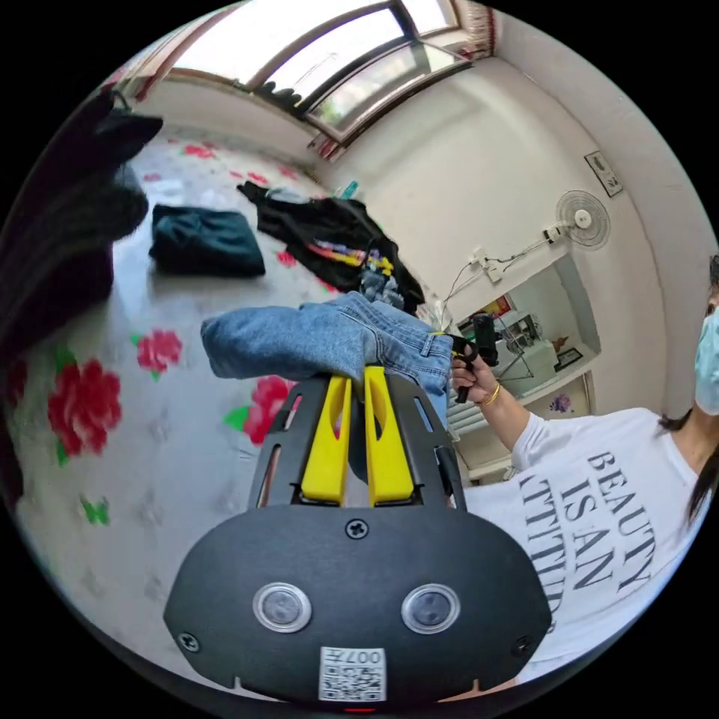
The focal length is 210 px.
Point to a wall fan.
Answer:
(583, 218)

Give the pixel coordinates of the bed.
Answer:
(150, 450)

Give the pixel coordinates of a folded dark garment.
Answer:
(205, 242)

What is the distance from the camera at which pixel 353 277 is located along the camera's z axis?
51.3cm

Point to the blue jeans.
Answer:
(322, 341)

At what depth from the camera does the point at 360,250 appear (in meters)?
0.529

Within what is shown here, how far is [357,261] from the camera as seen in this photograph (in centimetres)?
51.2

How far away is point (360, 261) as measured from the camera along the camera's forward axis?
51.4cm
